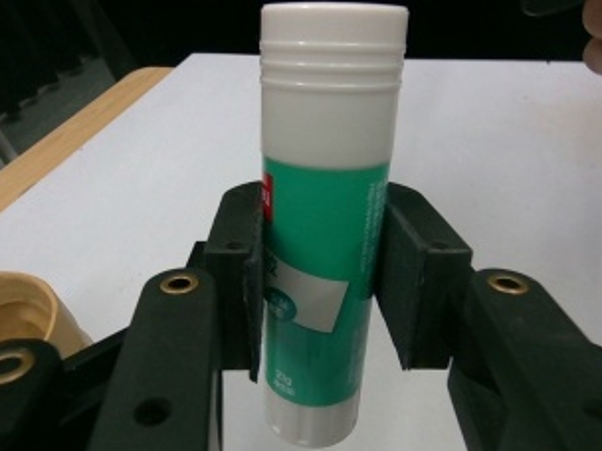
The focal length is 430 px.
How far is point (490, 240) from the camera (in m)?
0.246
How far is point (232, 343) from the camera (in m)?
0.084
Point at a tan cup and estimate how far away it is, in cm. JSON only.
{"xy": [2, 307], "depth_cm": 18.3}
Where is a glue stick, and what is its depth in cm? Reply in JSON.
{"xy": [331, 44], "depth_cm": 7.5}
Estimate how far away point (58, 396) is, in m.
0.063
